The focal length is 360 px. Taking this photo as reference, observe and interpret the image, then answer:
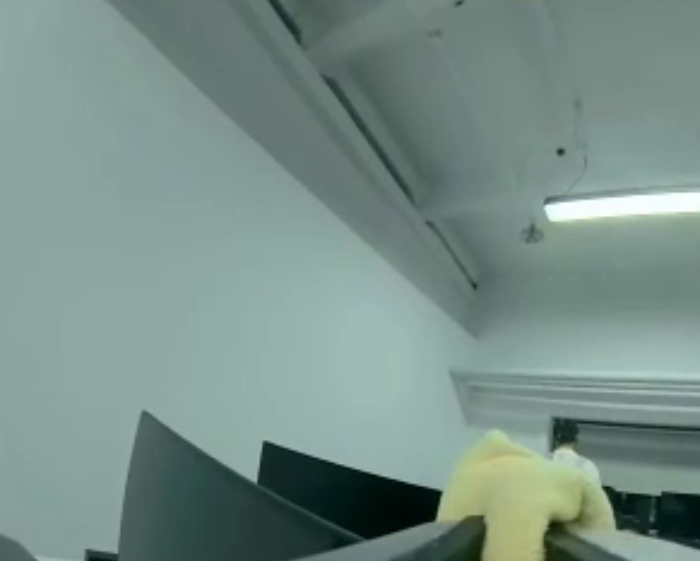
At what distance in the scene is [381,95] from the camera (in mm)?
2761

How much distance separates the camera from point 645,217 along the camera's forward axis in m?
2.265

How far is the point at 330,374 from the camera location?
7.398 ft

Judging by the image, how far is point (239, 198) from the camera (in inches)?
78.69

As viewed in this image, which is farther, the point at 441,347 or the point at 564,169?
the point at 441,347

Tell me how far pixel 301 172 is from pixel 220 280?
1078 millimetres

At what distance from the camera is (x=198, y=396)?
1693 millimetres

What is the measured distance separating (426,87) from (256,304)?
185.2 centimetres

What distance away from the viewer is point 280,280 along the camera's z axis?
2.112 meters

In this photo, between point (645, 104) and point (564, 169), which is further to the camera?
point (564, 169)

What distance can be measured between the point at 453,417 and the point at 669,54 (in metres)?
3.304

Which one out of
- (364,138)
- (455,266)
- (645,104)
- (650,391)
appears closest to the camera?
(645,104)

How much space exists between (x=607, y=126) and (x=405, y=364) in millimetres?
2295

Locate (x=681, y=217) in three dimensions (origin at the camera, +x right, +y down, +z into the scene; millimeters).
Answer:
(2490, -626, 2048)

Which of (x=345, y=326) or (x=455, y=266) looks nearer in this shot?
(x=345, y=326)

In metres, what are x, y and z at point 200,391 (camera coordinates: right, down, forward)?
(-0.703, 0.475, 1.706)

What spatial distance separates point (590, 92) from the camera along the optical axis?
1885 millimetres

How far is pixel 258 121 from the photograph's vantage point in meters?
2.406

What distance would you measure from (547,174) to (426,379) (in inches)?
77.45

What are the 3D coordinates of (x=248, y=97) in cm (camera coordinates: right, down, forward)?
(-68.2, -113.0, 236.1)

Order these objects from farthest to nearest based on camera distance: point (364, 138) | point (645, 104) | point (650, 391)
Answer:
point (364, 138) > point (650, 391) > point (645, 104)

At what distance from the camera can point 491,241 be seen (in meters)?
3.488

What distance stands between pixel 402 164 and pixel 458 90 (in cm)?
88.9
